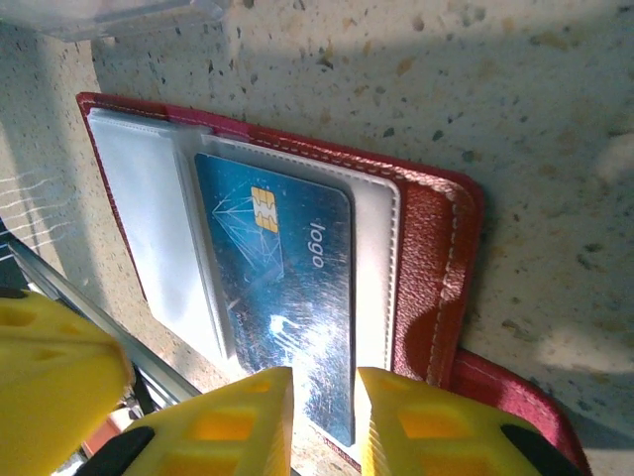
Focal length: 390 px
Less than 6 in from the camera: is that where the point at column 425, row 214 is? yes
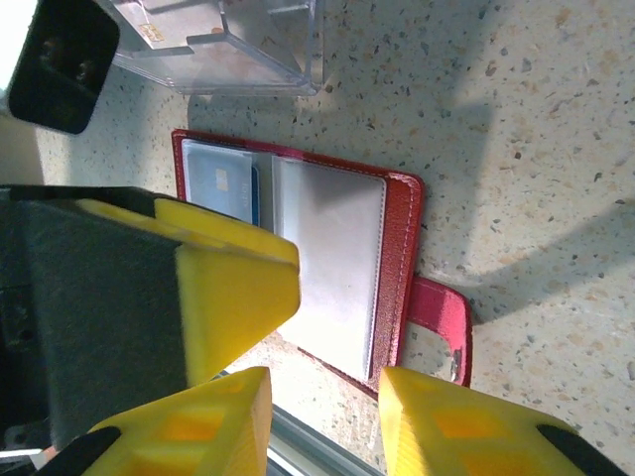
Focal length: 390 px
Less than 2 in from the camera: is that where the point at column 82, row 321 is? no
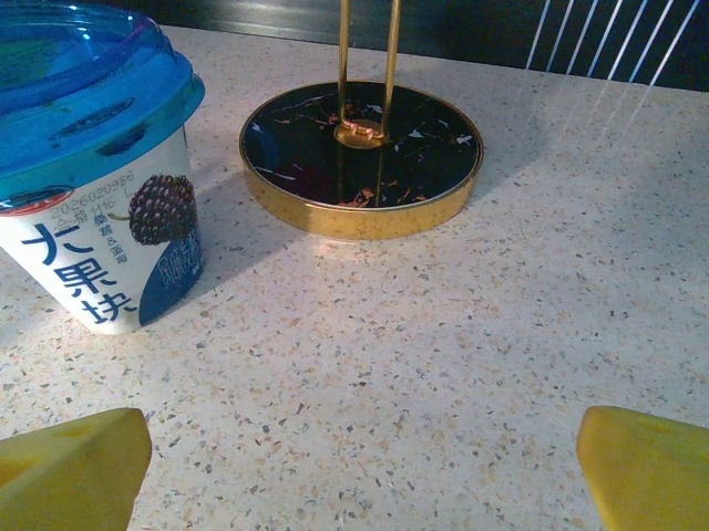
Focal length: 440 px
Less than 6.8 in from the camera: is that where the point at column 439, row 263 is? no
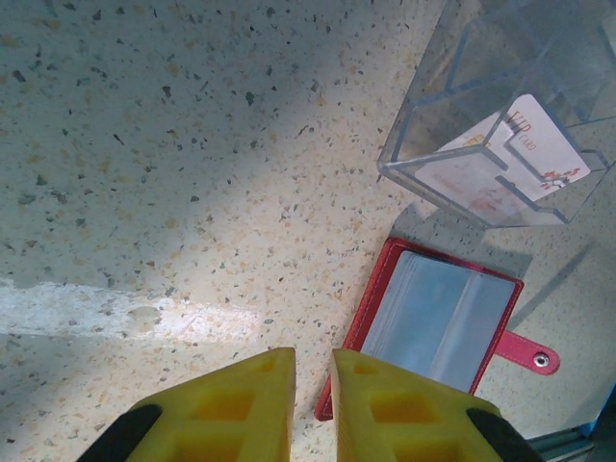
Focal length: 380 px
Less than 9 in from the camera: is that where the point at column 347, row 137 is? yes
